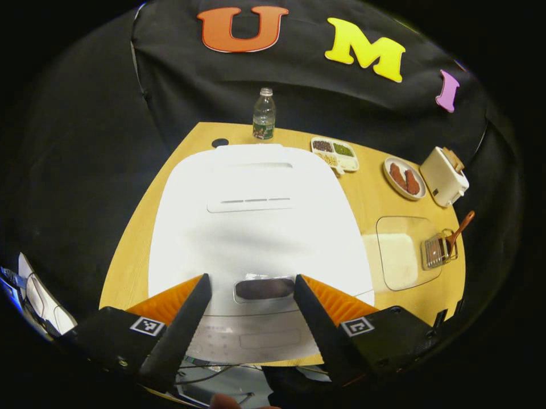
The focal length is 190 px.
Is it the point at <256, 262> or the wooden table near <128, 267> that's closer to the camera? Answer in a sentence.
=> The point at <256, 262> is the nearer one.
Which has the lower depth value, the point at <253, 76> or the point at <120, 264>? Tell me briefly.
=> The point at <120, 264>.
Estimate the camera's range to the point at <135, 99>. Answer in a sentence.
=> Its depth is about 0.441 meters.
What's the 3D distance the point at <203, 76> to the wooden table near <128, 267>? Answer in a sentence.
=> It comes to 0.723 meters.
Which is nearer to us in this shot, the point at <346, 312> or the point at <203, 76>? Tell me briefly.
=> The point at <346, 312>, I think.
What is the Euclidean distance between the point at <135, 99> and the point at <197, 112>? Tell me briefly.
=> Looks like 0.291 meters.
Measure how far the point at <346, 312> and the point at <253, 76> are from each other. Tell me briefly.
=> About 0.725 meters, straight-line.
